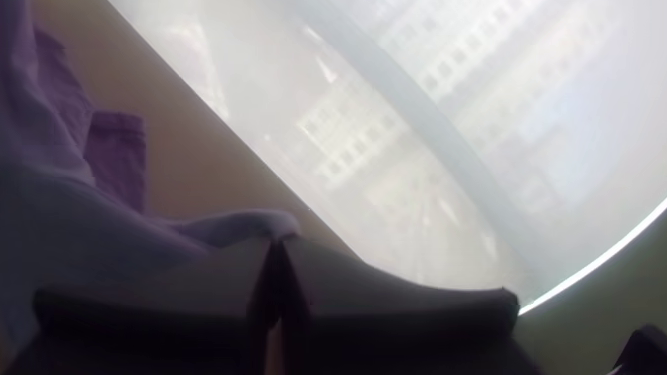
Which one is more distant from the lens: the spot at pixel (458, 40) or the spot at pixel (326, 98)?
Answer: spot at pixel (326, 98)
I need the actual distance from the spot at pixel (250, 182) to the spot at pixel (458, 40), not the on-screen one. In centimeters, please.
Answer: 43.2
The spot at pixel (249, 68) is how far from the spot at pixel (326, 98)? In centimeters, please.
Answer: 17.7
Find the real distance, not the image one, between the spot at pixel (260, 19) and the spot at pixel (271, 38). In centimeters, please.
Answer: 4.7
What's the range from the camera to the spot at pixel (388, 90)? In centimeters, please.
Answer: 62.4
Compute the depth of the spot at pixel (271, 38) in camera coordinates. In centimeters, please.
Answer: 63.7
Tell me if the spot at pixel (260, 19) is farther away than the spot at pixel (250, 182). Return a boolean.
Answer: True
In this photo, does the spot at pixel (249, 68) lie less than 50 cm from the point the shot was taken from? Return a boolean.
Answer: False
